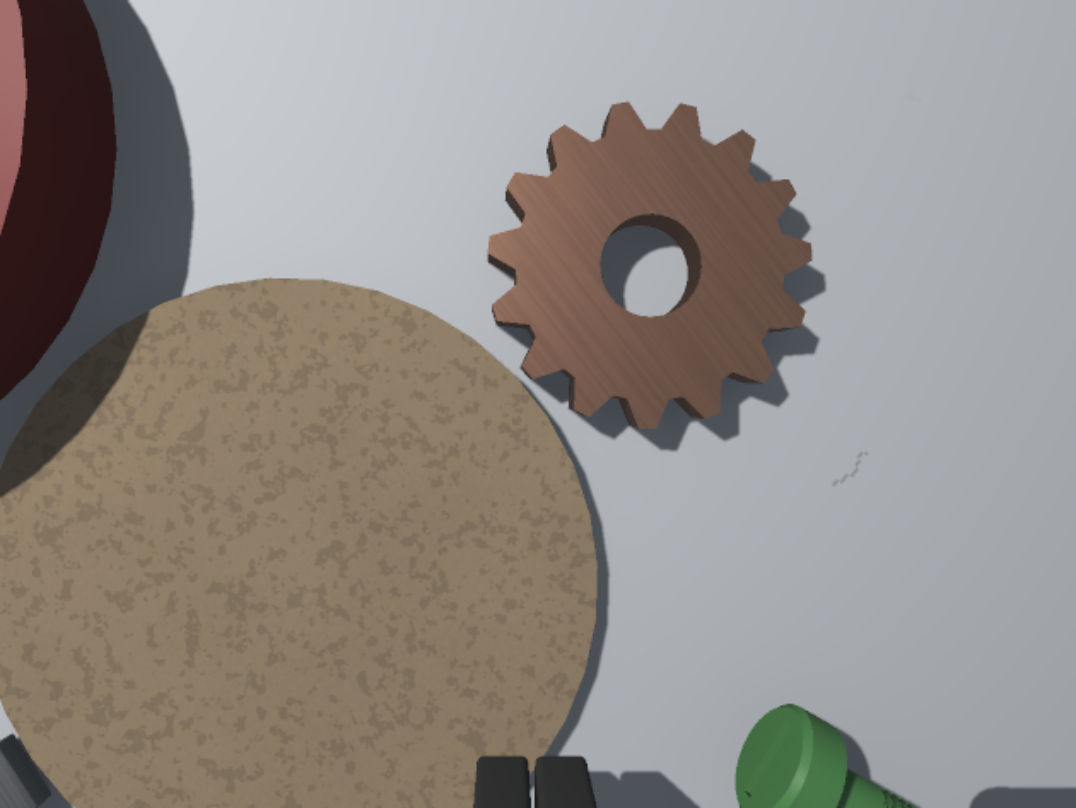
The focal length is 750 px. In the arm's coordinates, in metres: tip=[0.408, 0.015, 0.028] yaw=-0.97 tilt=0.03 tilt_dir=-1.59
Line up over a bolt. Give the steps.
Bolt: pixel (807, 774)
Where the gripper would land: (524, 727)
Error right in the image ≈ 0.041 m
Error up in the image ≈ 0.000 m
Image right, in the arm's axes = (cos(yaw), sin(yaw)) = (cos(-0.97), sin(-0.97)) = (0.565, -0.825)
Image up, in the arm's axes = (-sin(yaw), cos(yaw)) = (0.825, 0.565)
Move = error right · image right + error up · image up = 0.041 · (0.565, -0.825) + 0.000 · (0.825, 0.565) = (0.023, -0.034) m
Target = tip + move = (0.408, 0.015) + (0.023, -0.034) = (0.431, -0.019) m
Distance to move = √(0.023² + (-0.034)²) = 0.041 m
Lined up before the move (within 0.02 m)? 0.041 ≥ 0.02, so no
